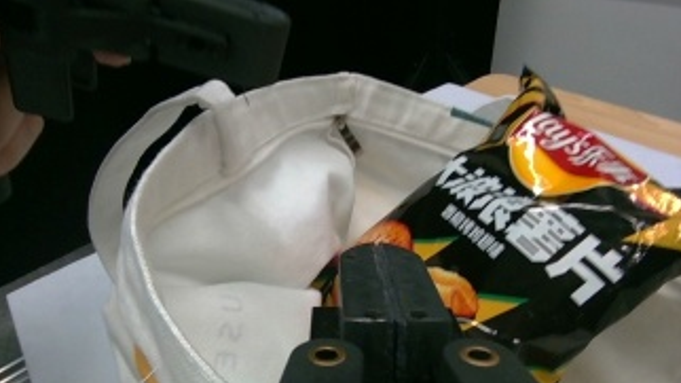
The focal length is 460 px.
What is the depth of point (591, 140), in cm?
20.2
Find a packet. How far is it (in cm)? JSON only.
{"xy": [548, 233], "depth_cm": 18.3}
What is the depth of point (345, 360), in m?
0.067
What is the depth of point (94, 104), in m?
1.097
